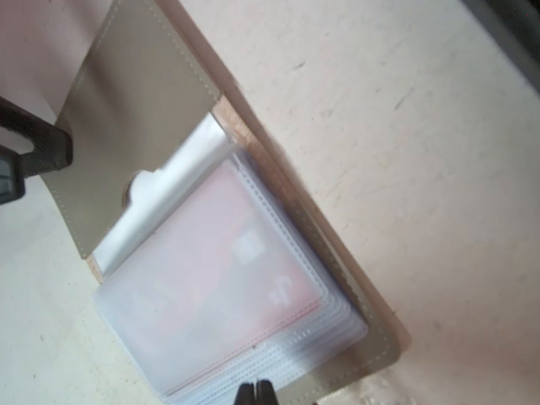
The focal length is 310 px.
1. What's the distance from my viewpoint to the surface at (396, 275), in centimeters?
10.0
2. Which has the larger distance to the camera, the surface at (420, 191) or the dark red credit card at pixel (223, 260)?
dark red credit card at pixel (223, 260)
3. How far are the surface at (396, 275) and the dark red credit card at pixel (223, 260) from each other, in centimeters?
6.0
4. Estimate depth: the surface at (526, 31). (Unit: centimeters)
8.3
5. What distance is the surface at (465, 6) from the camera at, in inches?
3.4
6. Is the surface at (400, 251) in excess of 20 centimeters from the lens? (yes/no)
no
